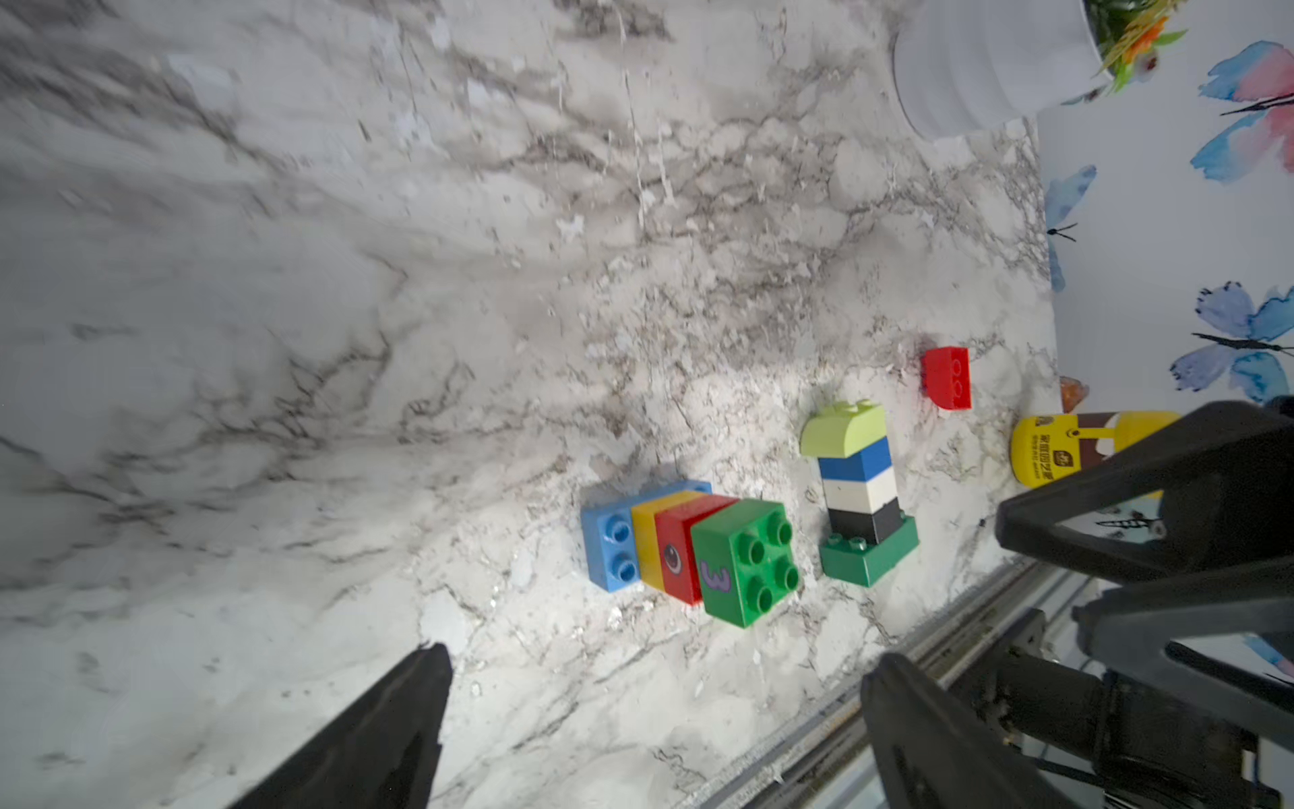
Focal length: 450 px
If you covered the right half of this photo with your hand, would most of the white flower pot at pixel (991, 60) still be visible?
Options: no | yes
no

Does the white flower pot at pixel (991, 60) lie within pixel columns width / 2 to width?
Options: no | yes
yes

